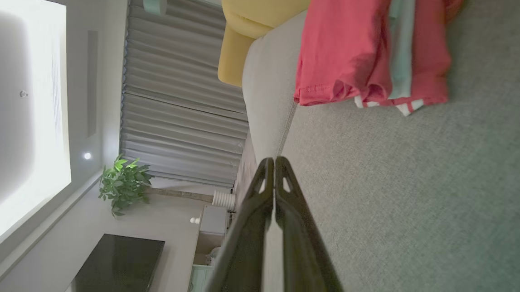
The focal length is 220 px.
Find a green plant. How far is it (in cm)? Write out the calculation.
Pixel: (123, 180)
Endpoints: (109, 199), (148, 167)
Size in pixels = sqrt((148 - 109)^2 + (199 - 167)^2) = 50 px
Real size ≈ 67.2 cm
Distance = focal length * real size / size in pixels = 220 * 67.2 / 50 = 295.7 cm
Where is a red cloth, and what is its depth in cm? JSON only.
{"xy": [345, 48], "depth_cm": 16.3}
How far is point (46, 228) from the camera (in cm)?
249.0
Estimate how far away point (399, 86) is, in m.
0.139
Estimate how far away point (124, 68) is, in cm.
328.4
